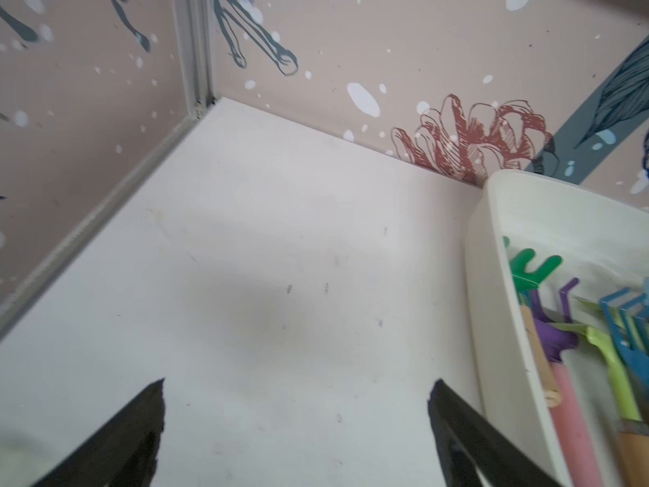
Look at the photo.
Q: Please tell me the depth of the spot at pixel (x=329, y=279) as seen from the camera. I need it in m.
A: 0.299 m
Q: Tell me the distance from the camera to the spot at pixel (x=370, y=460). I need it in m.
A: 0.222 m
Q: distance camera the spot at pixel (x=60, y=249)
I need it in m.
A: 0.283 m
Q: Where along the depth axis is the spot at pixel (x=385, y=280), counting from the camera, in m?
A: 0.317 m
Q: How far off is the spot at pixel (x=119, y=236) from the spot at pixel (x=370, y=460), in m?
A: 0.301 m
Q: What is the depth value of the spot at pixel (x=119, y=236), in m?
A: 0.262 m
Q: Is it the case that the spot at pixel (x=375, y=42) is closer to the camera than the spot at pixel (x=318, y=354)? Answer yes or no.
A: no
